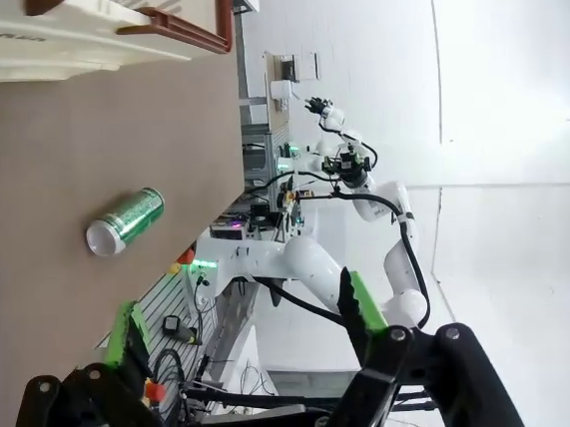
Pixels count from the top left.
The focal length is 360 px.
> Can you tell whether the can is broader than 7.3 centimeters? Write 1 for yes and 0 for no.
0
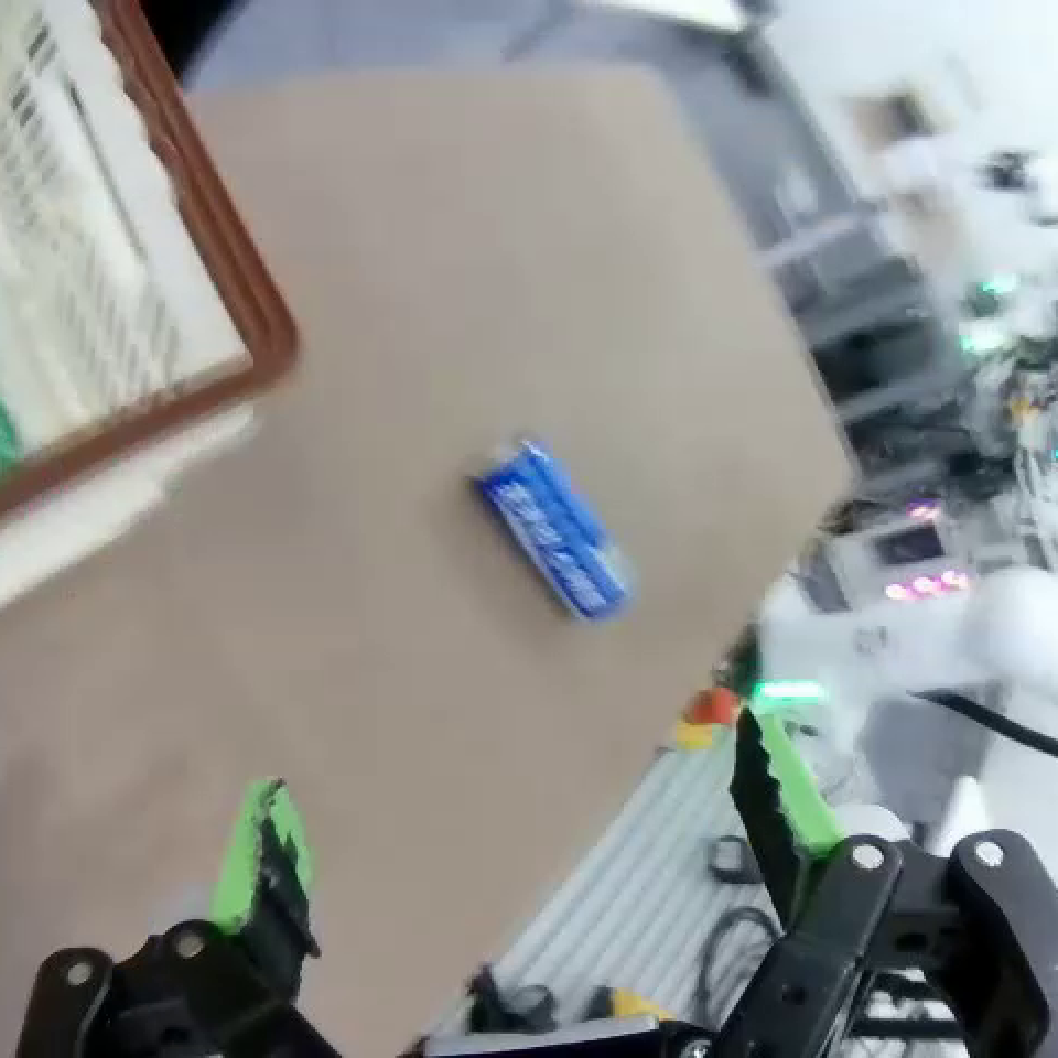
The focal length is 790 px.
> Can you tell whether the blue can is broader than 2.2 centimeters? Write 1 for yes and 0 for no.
1
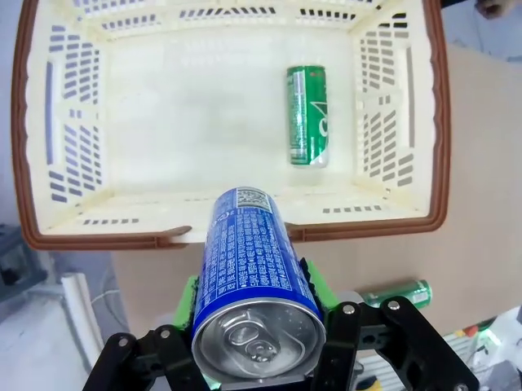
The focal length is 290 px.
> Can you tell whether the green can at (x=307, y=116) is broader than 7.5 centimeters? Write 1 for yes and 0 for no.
0
